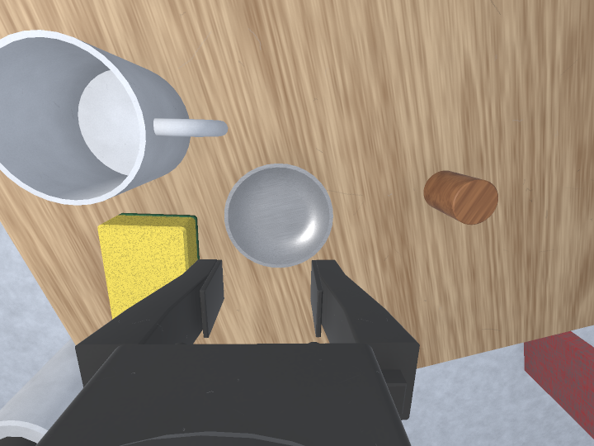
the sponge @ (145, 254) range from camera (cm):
23
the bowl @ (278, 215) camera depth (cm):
26
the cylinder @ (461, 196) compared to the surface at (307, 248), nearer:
cylinder @ (461, 196)
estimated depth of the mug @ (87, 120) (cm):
23
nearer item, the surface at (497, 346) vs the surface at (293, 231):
surface at (293, 231)
